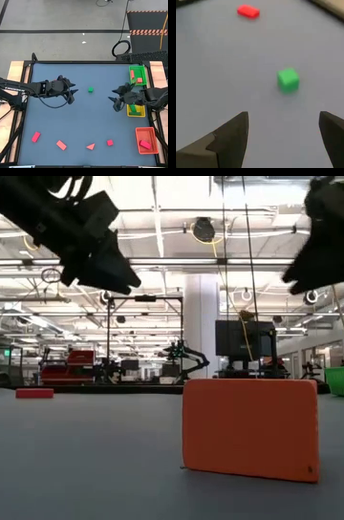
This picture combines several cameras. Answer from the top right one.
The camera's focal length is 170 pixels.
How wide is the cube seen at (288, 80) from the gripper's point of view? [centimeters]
4.1cm.
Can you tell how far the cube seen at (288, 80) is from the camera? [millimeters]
291mm.
